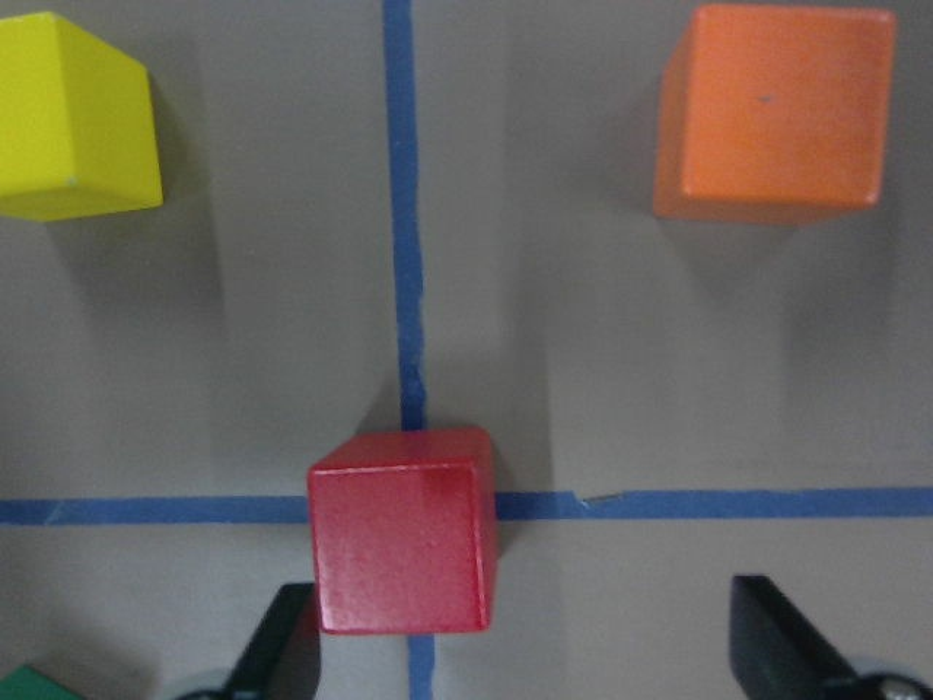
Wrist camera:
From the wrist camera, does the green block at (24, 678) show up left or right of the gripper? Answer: Confirmed: left.
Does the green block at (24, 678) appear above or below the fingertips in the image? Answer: The green block at (24, 678) appears below the fingertips in the image.
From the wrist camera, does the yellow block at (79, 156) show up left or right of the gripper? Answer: Confirmed: left.
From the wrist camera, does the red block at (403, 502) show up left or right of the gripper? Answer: Confirmed: left.
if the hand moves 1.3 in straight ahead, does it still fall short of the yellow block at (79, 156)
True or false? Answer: true
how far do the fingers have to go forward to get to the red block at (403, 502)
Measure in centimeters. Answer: It's 3.0 cm.
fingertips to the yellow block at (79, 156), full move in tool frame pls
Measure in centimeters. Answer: You'd move 12.4 cm to the left, 10.9 cm up and 4.6 cm forward.
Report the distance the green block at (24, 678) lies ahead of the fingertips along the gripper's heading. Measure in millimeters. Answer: Still 83 mm.
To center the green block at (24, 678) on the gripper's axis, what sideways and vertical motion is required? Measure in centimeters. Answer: The alignment correction needed for the green block at (24, 678) in the gripper's own frame is 17.9 cm to the left and 7.5 cm down.
